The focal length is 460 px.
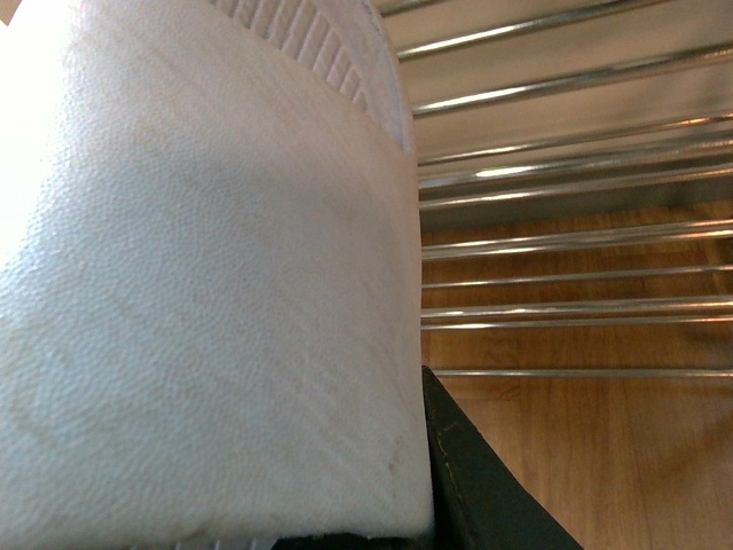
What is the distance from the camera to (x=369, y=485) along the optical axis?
0.061 m

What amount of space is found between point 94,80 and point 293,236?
34 mm

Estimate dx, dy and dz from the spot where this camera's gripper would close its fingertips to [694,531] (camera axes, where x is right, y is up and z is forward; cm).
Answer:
(30.5, -21.6, 33.1)

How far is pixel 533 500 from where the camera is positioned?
63 millimetres

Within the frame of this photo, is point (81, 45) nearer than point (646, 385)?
Yes

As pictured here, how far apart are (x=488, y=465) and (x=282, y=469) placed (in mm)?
31

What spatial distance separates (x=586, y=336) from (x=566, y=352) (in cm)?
3.2

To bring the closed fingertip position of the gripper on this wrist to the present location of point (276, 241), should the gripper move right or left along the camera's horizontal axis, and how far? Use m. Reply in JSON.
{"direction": "left", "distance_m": 0.020}

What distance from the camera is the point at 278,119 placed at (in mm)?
68

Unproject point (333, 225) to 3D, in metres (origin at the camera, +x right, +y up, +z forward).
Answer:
(-0.005, 0.008, 0.069)

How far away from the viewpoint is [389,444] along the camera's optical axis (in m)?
0.070

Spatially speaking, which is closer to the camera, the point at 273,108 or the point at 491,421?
the point at 273,108

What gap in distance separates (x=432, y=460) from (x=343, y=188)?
0.145 feet

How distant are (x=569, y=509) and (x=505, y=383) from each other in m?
0.146

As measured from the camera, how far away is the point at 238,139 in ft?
0.211

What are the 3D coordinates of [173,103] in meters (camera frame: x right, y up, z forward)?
(-0.027, 0.025, 0.063)

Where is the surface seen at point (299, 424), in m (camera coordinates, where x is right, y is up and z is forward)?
(-0.009, -0.019, 0.060)

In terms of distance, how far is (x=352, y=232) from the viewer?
70mm

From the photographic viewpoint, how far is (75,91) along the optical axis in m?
0.061

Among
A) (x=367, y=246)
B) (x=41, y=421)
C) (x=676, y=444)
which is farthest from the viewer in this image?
(x=676, y=444)

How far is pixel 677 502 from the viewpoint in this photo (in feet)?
1.458

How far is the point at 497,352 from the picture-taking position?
566mm

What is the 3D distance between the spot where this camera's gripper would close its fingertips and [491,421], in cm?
47.6

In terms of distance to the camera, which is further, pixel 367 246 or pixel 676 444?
pixel 676 444

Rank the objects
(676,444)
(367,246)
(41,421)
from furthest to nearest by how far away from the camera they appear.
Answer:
(676,444) > (367,246) > (41,421)

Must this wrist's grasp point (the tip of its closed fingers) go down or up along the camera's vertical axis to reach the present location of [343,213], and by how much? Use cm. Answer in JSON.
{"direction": "up", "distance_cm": 3.3}

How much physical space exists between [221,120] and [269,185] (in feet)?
0.037
